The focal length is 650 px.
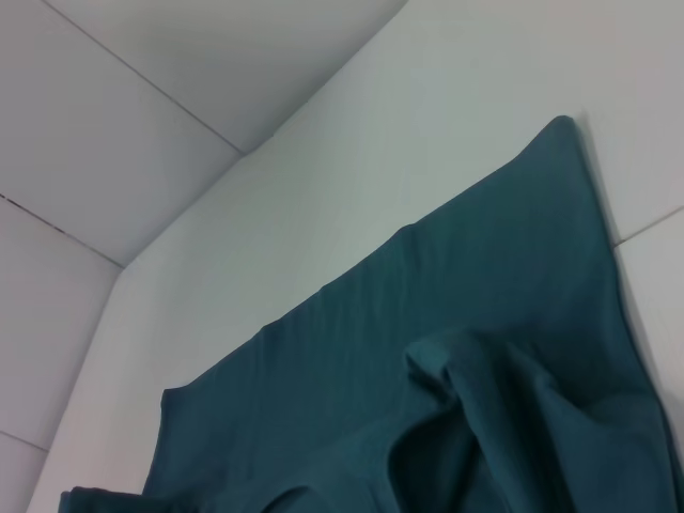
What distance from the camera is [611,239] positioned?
1.254 feet

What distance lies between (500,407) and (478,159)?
272 mm

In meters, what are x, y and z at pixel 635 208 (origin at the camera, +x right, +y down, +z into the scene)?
(0.168, -0.030, 0.382)

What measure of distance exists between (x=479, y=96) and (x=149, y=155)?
0.678 metres

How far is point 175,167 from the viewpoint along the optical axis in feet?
3.632

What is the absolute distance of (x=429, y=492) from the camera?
0.351m

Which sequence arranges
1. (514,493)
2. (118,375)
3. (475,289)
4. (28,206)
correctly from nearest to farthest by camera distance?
(514,493) < (475,289) < (118,375) < (28,206)

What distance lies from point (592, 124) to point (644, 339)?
18.1 cm

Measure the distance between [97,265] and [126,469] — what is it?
596 mm

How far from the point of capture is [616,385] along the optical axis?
32.4 centimetres

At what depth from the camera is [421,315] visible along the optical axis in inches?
18.76

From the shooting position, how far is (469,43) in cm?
66.8

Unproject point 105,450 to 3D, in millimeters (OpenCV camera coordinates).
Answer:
(-311, 244, 834)

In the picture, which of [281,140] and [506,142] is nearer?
[506,142]

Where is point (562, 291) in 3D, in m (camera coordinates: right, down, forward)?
(0.127, 0.019, 0.385)

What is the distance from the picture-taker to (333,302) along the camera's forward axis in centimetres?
58.4

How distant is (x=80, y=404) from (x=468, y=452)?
830 millimetres

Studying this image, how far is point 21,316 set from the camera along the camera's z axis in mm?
1096

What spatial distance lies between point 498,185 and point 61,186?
90.7cm

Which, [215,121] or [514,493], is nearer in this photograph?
[514,493]

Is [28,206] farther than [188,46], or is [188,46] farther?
[28,206]

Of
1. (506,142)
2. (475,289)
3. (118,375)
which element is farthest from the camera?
(118,375)

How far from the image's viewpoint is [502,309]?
41.5 centimetres
